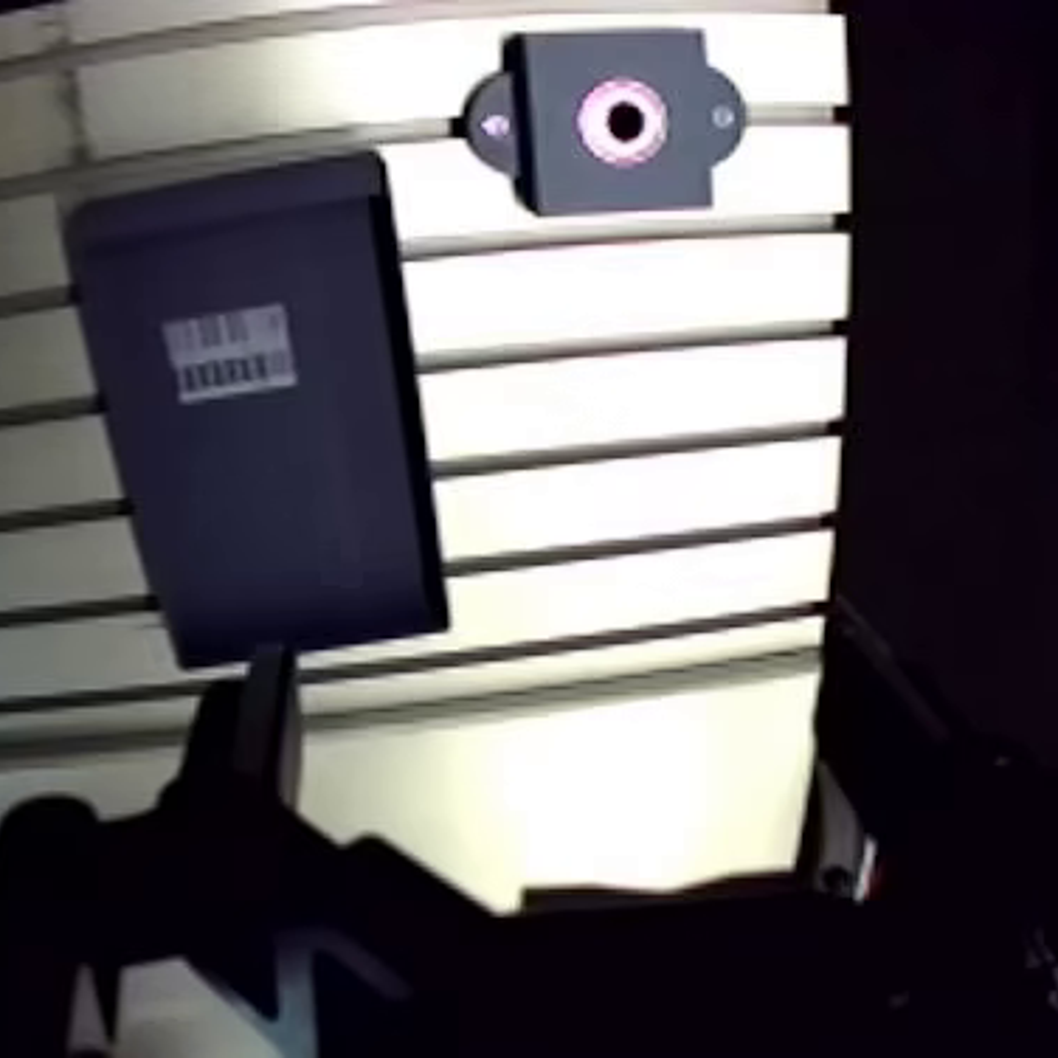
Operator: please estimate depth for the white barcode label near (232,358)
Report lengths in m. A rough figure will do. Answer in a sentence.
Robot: From the lens, the white barcode label near (232,358) is about 0.45 m away.
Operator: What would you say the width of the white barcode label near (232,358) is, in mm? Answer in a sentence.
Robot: The width of the white barcode label near (232,358) is 48 mm.
